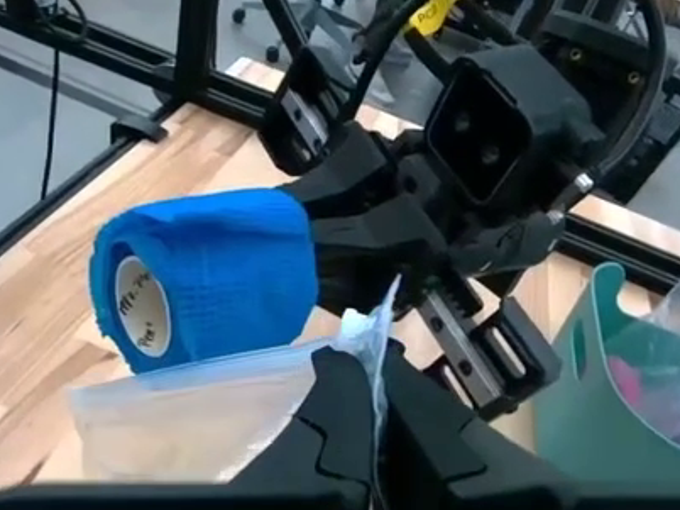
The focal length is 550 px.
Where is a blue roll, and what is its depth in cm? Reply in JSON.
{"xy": [203, 273], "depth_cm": 15.4}
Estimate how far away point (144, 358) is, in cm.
16.6
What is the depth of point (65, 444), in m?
0.362
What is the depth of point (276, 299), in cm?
16.5
